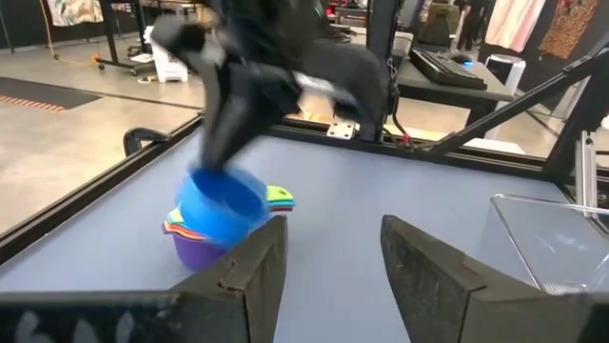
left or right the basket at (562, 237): right
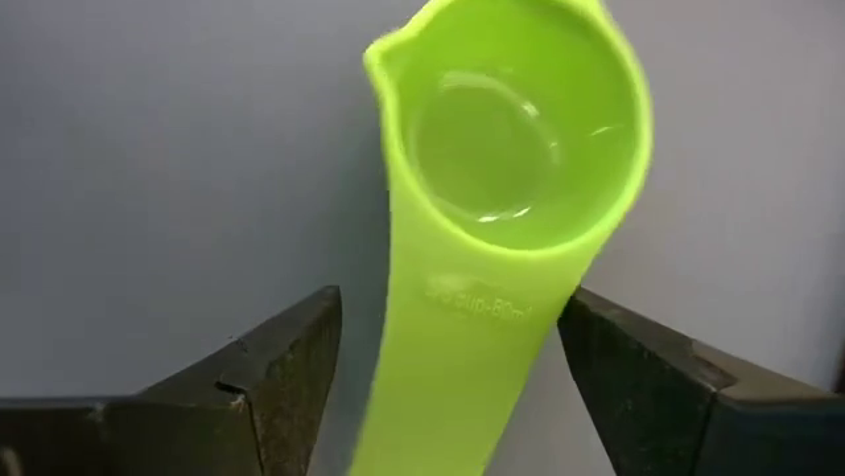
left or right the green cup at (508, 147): right
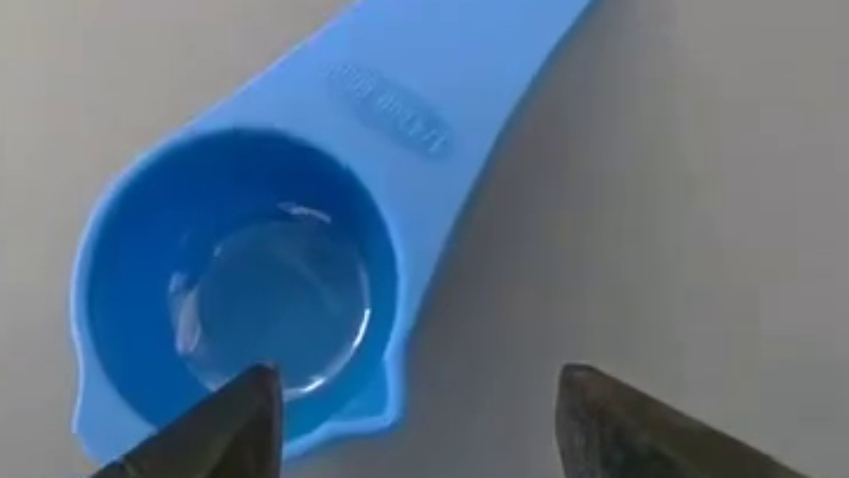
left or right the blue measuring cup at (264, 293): left
